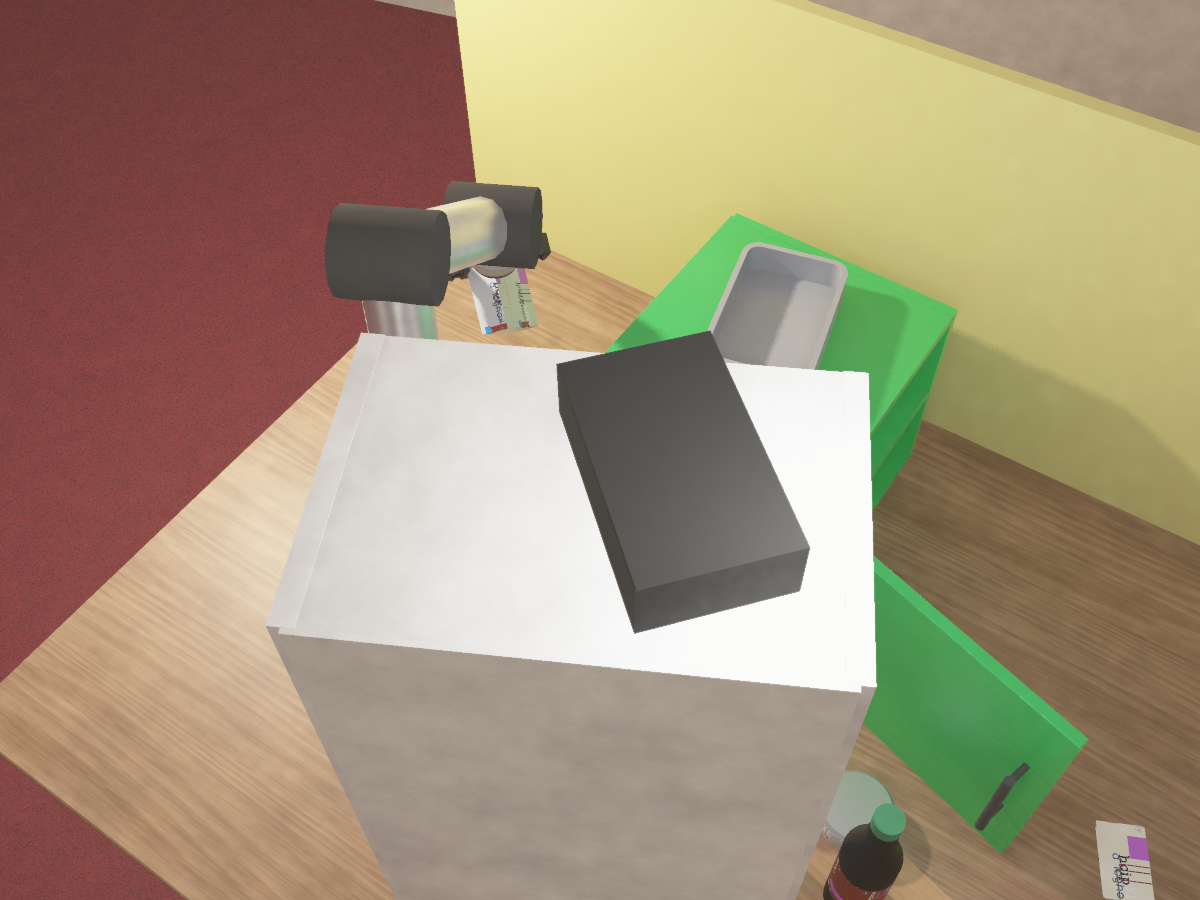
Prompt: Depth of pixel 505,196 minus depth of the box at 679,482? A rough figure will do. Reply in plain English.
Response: That's about 483 millimetres.

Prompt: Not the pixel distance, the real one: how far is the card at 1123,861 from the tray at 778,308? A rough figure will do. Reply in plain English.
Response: Approximately 726 millimetres.

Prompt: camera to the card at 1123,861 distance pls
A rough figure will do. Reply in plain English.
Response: It's about 1309 millimetres away.

